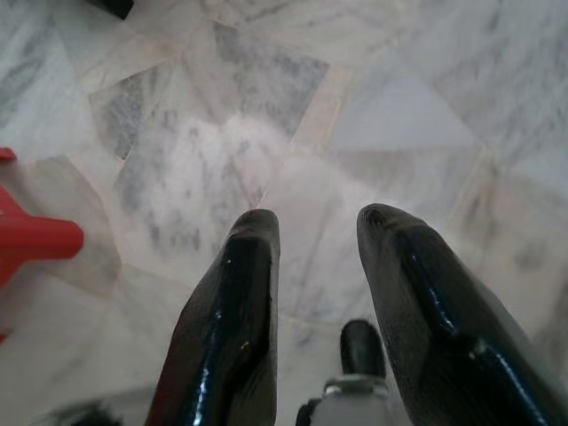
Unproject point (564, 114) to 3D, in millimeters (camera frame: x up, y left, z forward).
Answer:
(161, -475, 602)

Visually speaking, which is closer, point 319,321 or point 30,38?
point 319,321

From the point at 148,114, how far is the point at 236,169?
0.825 ft

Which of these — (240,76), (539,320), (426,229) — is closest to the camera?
(426,229)

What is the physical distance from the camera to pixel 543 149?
1.977ft

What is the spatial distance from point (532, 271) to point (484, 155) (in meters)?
0.207

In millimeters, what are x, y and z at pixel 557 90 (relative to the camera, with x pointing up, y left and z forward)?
(202, -469, 609)

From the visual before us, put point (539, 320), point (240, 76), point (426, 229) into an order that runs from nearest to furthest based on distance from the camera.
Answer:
point (426, 229)
point (539, 320)
point (240, 76)

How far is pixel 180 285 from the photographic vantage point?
724 mm

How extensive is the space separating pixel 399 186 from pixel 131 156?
22.19 inches

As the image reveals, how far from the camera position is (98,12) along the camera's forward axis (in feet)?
2.809

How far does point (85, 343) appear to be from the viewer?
813 mm

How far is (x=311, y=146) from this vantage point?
0.689m

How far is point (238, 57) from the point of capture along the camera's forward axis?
0.749 meters

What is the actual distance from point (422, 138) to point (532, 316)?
347mm

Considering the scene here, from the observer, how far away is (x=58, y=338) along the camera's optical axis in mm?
837

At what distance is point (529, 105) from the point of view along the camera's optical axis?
2.019 feet

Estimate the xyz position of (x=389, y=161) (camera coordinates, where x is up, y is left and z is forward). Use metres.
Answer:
(0.087, -0.193, 0.654)

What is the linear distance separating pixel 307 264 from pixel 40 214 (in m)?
0.647

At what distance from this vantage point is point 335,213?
66.9cm

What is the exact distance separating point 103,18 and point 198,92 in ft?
1.100

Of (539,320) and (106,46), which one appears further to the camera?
(106,46)

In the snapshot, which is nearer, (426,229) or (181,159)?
(426,229)
